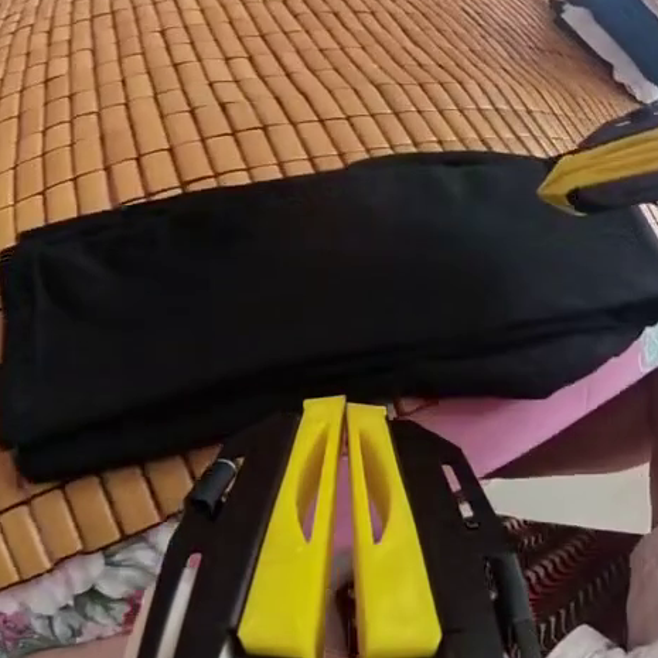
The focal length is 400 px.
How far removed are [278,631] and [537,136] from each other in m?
0.544

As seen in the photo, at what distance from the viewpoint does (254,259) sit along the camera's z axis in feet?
0.880

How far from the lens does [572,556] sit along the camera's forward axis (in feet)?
1.437

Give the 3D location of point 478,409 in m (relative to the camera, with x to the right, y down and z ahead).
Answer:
(0.116, 0.060, 0.289)

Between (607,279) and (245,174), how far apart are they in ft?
1.065

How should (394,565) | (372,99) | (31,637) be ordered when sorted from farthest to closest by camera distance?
1. (372,99)
2. (31,637)
3. (394,565)

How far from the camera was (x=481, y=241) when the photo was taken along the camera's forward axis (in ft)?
0.967

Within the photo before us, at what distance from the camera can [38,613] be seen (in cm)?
18.6

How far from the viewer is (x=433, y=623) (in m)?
0.054

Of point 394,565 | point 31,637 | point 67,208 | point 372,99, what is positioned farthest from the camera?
point 372,99

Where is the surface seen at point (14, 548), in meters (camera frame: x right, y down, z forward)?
(-0.210, 0.130, 0.187)

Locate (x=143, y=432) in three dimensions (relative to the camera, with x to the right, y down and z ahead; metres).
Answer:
(-0.112, 0.058, 0.219)

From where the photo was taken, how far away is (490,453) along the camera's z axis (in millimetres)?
302

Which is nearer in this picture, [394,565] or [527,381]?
[394,565]

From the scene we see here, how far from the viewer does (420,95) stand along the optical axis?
0.412 metres

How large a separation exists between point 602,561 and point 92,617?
0.577 meters

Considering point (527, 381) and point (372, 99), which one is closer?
point (527, 381)

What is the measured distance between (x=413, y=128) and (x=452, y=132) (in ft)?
0.147

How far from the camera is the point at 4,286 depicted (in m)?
0.226

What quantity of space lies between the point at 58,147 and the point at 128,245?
0.553 feet

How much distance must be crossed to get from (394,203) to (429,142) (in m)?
0.144

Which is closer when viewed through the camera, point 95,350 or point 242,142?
point 95,350

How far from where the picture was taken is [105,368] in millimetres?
222
